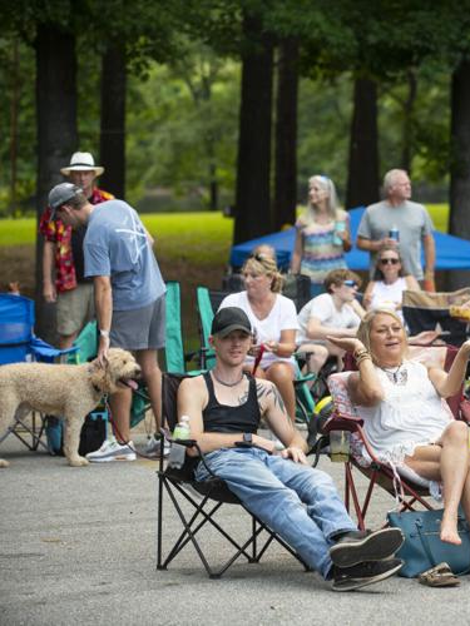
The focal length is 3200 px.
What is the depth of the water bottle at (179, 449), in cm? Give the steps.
Opposite edges: (184, 415), (175, 469)
Real size: about 22.6 cm
Size in the image = sqrt((184 - 175)^2 + (469 - 415)^2) = 55 px
Distance = focal length * real size / size in the image = 3200 * 22.6 / 55 = 1314.9 cm
